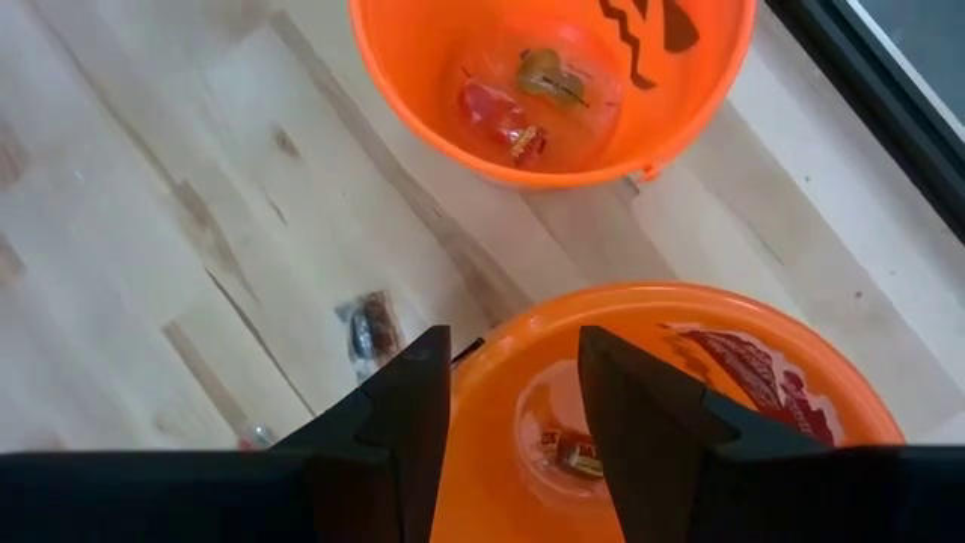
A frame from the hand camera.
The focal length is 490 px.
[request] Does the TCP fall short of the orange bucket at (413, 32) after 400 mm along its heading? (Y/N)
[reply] N
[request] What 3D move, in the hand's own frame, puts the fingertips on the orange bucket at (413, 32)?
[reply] 4.1 cm to the left, then 8.0 cm up, then 15.8 cm forward
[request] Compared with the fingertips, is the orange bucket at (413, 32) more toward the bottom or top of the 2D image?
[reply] top
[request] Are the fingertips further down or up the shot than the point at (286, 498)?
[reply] up
